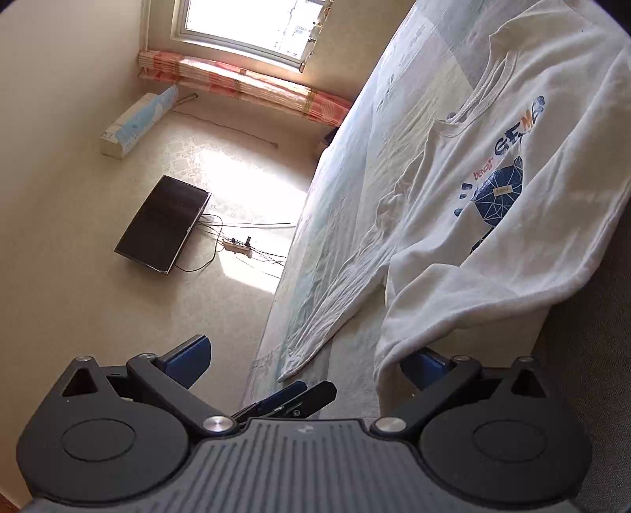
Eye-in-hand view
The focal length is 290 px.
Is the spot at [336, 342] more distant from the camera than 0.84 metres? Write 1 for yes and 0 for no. 0
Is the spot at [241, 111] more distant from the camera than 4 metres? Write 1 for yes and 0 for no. 0
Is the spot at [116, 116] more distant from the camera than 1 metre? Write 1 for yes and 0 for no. 1
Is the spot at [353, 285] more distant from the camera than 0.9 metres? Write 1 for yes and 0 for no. 0
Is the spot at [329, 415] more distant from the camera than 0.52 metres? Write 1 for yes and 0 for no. 0
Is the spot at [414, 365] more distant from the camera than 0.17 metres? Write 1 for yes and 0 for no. 0
